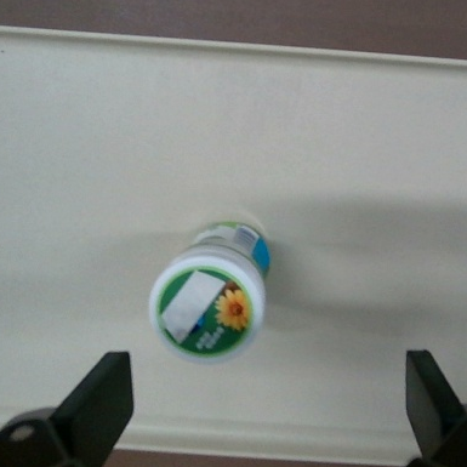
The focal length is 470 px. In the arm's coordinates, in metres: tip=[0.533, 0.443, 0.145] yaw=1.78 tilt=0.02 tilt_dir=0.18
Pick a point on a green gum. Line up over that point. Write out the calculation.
Green gum: at (210, 295)
Spot straight below the gripper: (286, 242)
Offset right in the picture ≈ -0.029 m
Offset up in the picture ≈ 0.003 m
Picture right, in the arm's axes = (cos(yaw), sin(yaw)) = (cos(1.78), sin(1.78)) = (-0.208, 0.978)
Picture up, in the arm's axes = (-sin(yaw), cos(yaw)) = (-0.978, -0.208)
Move = offset right * picture right + offset up * picture up = -0.029 * (-0.208, 0.978) + 0.003 * (-0.978, -0.208) = (0.003, -0.029) m
New position = tip + move = (0.533, 0.443) + (0.003, -0.029) = (0.536, 0.414) m
Distance to move = sqrt(0.003^2 + (-0.029)^2) = 0.029 m
Already lined up (within 0.02 m)? 0.029 >= 0.02, so no
